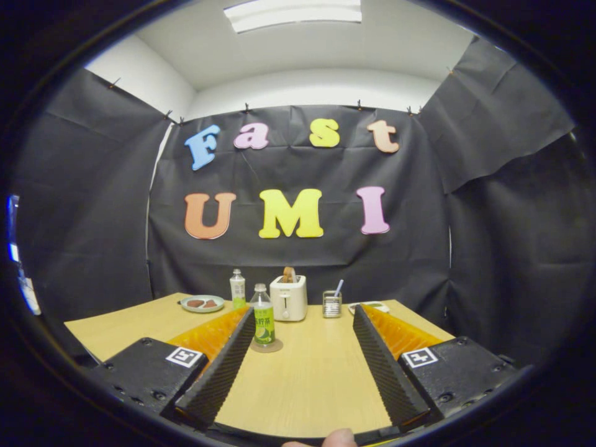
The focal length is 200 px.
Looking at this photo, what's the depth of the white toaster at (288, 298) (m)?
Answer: The depth is 0.654 m.
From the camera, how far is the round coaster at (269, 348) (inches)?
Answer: The camera is 17.3 in from the round coaster at (269, 348).
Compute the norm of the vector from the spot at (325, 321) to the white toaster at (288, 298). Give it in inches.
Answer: approx 6.7 in
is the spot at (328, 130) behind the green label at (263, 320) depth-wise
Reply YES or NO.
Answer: YES
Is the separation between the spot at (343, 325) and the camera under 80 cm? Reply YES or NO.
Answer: YES
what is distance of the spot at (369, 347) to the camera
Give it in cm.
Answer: Maybe 9.6 cm.
